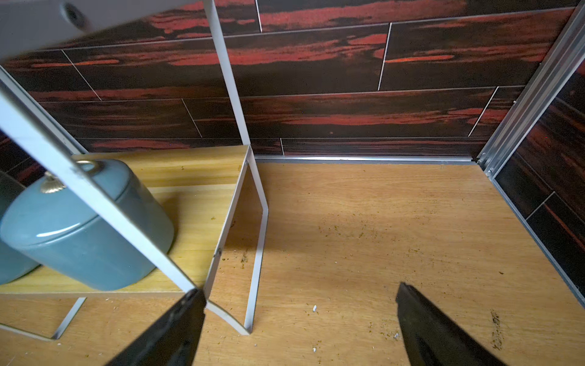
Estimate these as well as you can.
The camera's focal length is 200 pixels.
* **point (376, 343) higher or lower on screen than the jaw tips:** lower
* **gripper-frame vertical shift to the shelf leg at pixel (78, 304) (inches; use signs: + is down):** 8.9
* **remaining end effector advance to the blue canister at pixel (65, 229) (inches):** 1.5
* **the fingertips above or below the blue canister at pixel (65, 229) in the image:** below
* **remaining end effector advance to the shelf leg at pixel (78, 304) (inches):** 5.8
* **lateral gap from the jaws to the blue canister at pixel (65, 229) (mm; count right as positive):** -144
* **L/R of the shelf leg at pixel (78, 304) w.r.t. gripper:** left
